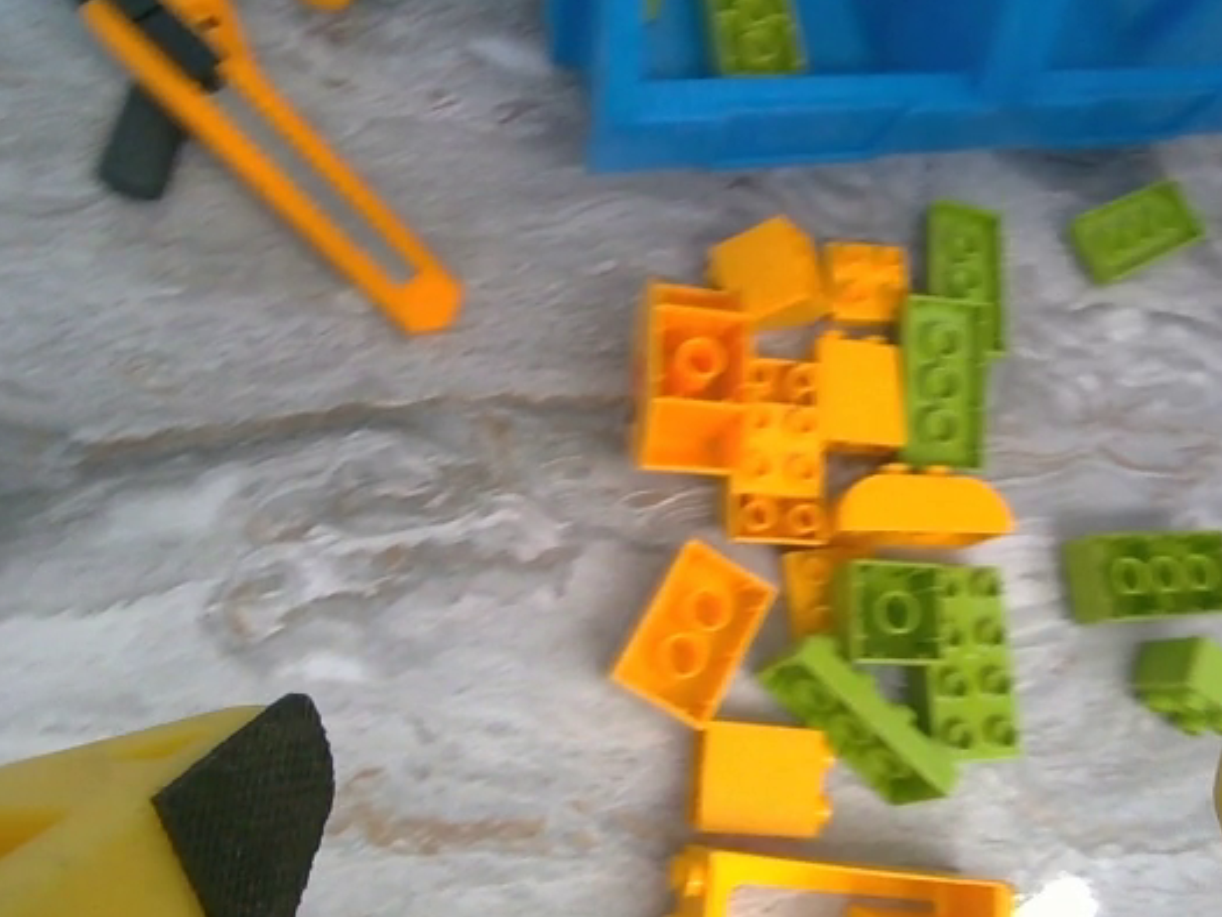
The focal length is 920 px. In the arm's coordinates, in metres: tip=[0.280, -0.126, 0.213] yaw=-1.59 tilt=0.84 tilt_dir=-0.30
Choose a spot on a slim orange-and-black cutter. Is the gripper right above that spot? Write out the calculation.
Slim orange-and-black cutter: at (264, 147)
Going straight down, the gripper lands at: (565, 752)
Gap right in the picture: about -0.110 m
Gap up in the picture: about 0.178 m
Picture right, in the arm's axes = (cos(yaw), sin(yaw)) = (cos(-1.59), sin(-1.59)) = (-0.019, -1.000)
Picture up, in the arm's axes = (-sin(yaw), cos(yaw)) = (1.000, -0.019)
Move = gap right * picture right + gap up * picture up = -0.110 * (-0.019, -1.000) + 0.178 * (1.000, -0.019) = (0.180, 0.107) m
Goal = tip + move = (0.280, -0.126) + (0.180, 0.107) = (0.460, -0.019) m
Length of the move = sqrt(0.180^2 + 0.107^2) = 0.209 m
Lined up (within 0.02 m)? 0.209 >= 0.02, so no
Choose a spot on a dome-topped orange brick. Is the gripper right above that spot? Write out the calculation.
Dome-topped orange brick: at (922, 503)
Going straight down, the gripper lands at: (565, 752)
Gap right in the picture: about 0.108 m
Gap up in the picture: about 0.078 m
Picture right, in the arm's axes = (cos(yaw), sin(yaw)) = (cos(-1.59), sin(-1.59)) = (-0.019, -1.000)
Picture up, in the arm's axes = (-sin(yaw), cos(yaw)) = (1.000, -0.019)
Move = gap right * picture right + gap up * picture up = 0.108 * (-0.019, -1.000) + 0.078 * (1.000, -0.019) = (0.076, -0.109) m
Goal = tip + move = (0.280, -0.126) + (0.076, -0.109) = (0.356, -0.235) m
Length of the move = sqrt(0.076^2 + (-0.109)^2) = 0.133 m
Lined up (within 0.02 m)? 0.133 >= 0.02, so no
